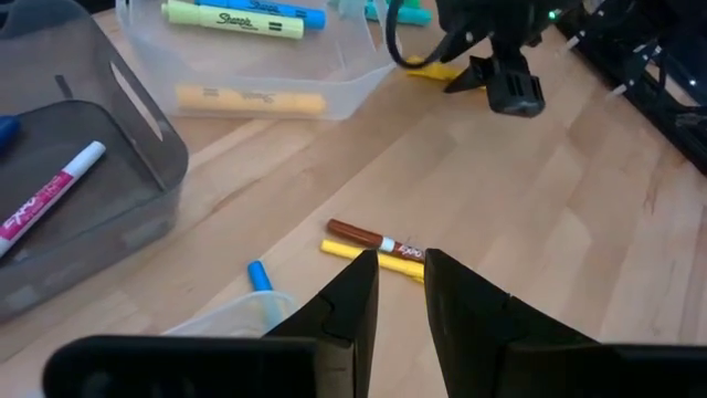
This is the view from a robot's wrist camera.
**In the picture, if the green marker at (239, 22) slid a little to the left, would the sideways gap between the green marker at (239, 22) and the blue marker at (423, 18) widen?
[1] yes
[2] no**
[1]

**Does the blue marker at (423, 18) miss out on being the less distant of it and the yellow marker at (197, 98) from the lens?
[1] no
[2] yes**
[2]

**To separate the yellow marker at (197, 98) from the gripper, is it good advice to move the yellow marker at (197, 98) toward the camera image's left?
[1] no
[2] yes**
[2]

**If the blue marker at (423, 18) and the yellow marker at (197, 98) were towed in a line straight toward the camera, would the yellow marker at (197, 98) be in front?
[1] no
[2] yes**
[2]

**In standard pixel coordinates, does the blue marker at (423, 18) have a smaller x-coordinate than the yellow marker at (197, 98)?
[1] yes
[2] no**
[2]

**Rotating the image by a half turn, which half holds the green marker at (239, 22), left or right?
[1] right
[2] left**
[1]

